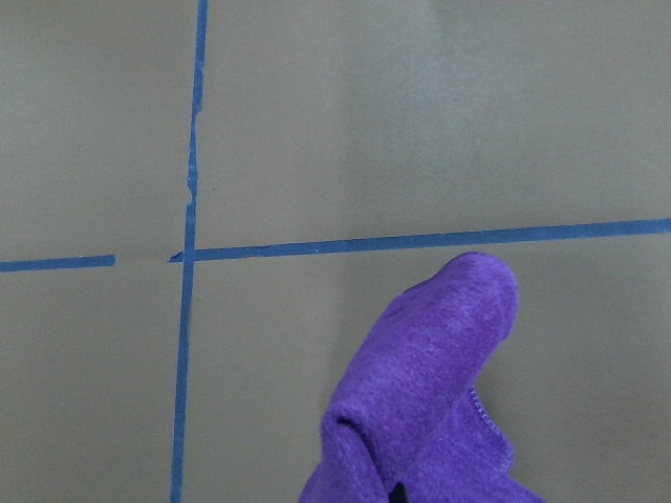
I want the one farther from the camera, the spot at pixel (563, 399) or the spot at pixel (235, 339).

The spot at pixel (235, 339)

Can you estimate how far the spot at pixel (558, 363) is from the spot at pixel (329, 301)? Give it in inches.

7 in

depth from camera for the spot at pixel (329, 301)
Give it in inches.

15 in

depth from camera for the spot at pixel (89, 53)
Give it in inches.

19 in

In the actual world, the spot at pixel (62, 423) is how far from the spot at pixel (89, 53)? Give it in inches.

14 in

